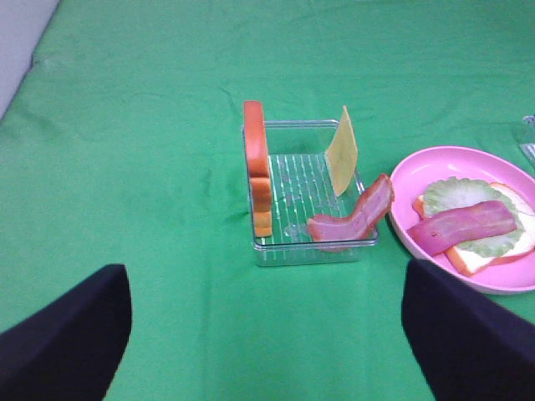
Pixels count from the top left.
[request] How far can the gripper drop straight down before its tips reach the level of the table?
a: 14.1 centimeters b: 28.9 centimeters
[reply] b
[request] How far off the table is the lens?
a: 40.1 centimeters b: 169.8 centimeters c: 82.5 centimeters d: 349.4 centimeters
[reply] a
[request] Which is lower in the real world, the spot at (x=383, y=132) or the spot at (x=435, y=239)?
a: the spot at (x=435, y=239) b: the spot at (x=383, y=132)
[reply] b
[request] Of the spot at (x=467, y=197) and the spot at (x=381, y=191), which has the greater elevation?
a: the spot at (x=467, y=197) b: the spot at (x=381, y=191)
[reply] b
